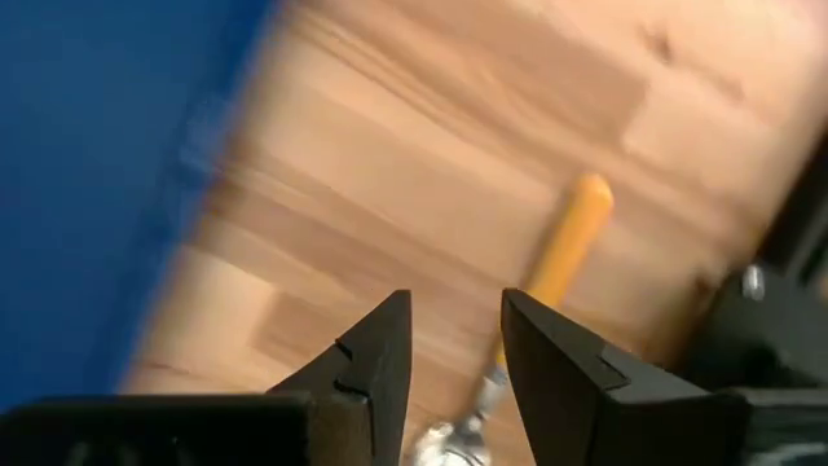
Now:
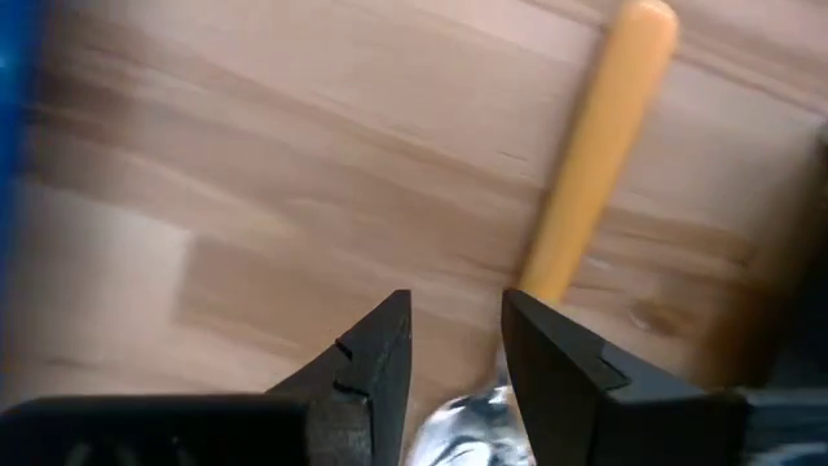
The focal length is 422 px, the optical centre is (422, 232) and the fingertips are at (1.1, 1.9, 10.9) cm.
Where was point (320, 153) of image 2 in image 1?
[370, 243]
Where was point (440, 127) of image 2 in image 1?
[453, 238]
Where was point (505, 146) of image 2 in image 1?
[494, 254]
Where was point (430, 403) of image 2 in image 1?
[424, 425]
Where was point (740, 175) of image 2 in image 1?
[644, 292]
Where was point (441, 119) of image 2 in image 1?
[455, 233]
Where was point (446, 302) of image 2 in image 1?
[441, 353]
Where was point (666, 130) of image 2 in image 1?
[602, 261]
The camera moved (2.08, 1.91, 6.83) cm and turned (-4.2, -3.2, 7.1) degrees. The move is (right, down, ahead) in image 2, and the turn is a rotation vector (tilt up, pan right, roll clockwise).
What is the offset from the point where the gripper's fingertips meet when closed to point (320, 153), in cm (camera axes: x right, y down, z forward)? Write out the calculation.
Match in image 1: (370, 243)
Lens distortion: small
With the camera's turn undone = (370, 243) rotated by (4.2, 3.2, -7.1) degrees = (394, 217)
Disparity in x = 394 − 320 = 74 px
Pixels from centre = 394 − 422 = -28 px
Depth = (focal length × move right − pixels from centre × move ahead) / disparity = (422 × 2.08 − (-28) × 6.83) / 74 = (877.76 − (-191.24)) / 74 = 1069 / 74 = 14.4 cm
Right of the camera = (x − centre x) × depth / focal length = (320 − 422) × 14.4 / 422 = -3.5 cm
Down from the camera = (y − centre y) × depth / focal length = (153 − 232) × 14.4 / 422 = -2.7 cm
From the fingertips = (right, down, depth) − fingertips = (-3.5, -2.7, 14.4) − (1.1, 1.9, 10.9) = (-4.6, -4.6, 3.5) cm
Would closing now pinch that exact spot? no
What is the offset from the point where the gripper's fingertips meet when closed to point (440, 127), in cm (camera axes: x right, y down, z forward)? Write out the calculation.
Match in image 1: (453, 238)
Lens distortion: small
With the camera's turn undone = (453, 238) rotated by (4.2, 3.2, -7.1) degrees = (475, 202)
Disparity in y = 202 − 127 = 75 px
Pixels from centre = 202 − 232 = -30 px
Depth = (focal length × move down − pixels from centre × move ahead) / disparity = (422 × 1.91 − (-30) × 6.83) / 75 = (806.02 − (-204.9)) / 75 = 1010.92 / 75 = 13.5 cm
Right of the camera = (x − centre x) × depth / focal length = (440 − 422) × 13.5 / 422 = 0.6 cm
Down from the camera = (y − centre y) × depth / focal length = (127 − 232) × 13.5 / 422 = -3.4 cm
From the fingertips = (right, down, depth) − fingertips = (0.6, -3.4, 13.5) − (1.1, 1.9, 10.9) = (-0.5, -5.3, 2.6) cm
Would closing now pinch that exact spot? no
